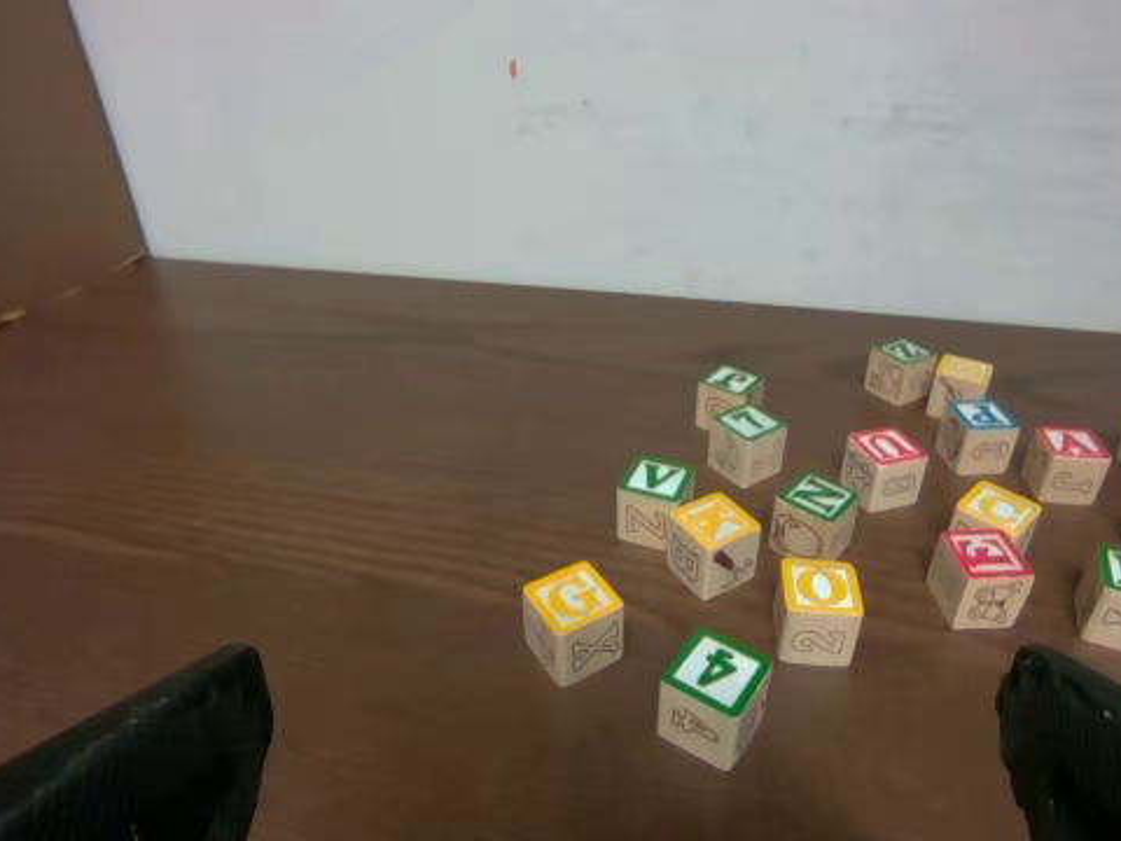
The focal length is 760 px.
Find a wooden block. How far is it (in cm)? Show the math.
Location: (713, 685)
Edges: (687, 749), (740, 642)
Size in the image = √((740 - 687)² + (749 - 642)²) = 119 px
Physical size ≈ 4.1 cm
Depth = focal length × physical size / size in the image = 760 × 4.1 / 119 = 26.2 cm
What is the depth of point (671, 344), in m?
0.55
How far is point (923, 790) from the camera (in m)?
0.26
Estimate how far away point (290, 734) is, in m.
0.27
